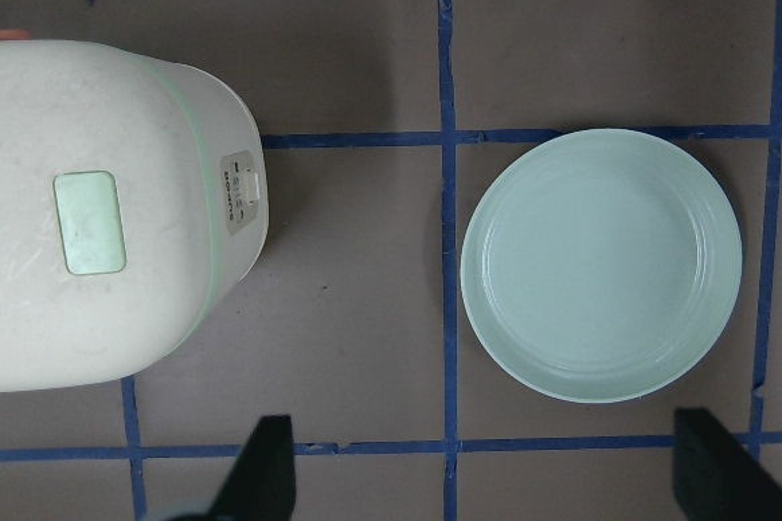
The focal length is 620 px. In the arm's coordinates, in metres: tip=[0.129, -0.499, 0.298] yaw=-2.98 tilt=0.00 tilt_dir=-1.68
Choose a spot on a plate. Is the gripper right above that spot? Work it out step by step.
Plate: pixel (601, 259)
Spot straight below the gripper: (450, 240)
Offset right in the image ≈ 0.110 m
Offset up in the image ≈ -0.016 m
Image right, in the arm's axes = (cos(yaw), sin(yaw)) = (cos(-2.98), sin(-2.98)) = (-0.987, -0.161)
Image up, in the arm's axes = (-sin(yaw), cos(yaw)) = (0.161, -0.987)
Move = offset right × image right + offset up × image up = 0.110 × (-0.987, -0.161) + (-0.016) × (0.161, -0.987) = (-0.111, -0.002) m
Goal = tip + move = (0.129, -0.499) + (-0.111, -0.002) = (0.018, -0.501) m
Length of the move = √((-0.111)² + (-0.002)²) = 0.111 m
Lined up (within 0.02 m)? 0.111 ≥ 0.02, so no
